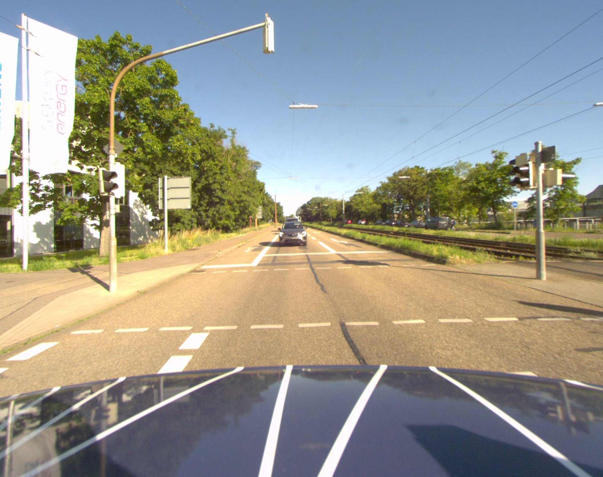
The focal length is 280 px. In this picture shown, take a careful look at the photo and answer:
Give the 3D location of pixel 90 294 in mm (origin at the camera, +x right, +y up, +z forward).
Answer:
(-5359, -1408, 6894)

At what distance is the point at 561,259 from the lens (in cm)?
1130

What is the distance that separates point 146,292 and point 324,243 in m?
14.6

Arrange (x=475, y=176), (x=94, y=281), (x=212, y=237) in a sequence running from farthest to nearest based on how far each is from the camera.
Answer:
(x=475, y=176)
(x=212, y=237)
(x=94, y=281)

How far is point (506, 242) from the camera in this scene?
17.4m

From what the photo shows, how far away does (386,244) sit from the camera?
15932 mm

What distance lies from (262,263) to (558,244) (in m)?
14.8

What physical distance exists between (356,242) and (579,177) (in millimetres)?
28346

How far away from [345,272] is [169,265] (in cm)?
718

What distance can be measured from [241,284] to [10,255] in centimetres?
2499

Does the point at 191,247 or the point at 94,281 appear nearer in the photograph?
the point at 94,281

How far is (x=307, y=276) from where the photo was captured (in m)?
8.76

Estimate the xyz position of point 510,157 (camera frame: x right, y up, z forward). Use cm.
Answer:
(2645, 1042, 3627)

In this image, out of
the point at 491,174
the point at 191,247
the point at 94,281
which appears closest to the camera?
the point at 94,281

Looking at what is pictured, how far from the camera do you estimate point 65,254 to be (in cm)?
2119

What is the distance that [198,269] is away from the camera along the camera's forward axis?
10.9m

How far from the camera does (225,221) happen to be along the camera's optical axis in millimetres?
31981

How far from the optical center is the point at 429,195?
55.2 metres

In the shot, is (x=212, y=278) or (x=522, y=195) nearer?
(x=522, y=195)

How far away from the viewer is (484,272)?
28.6ft

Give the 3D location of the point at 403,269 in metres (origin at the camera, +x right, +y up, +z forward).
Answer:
(3.36, -1.02, 9.42)

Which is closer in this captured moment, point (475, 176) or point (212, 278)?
point (212, 278)

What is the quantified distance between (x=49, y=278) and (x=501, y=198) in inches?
1806
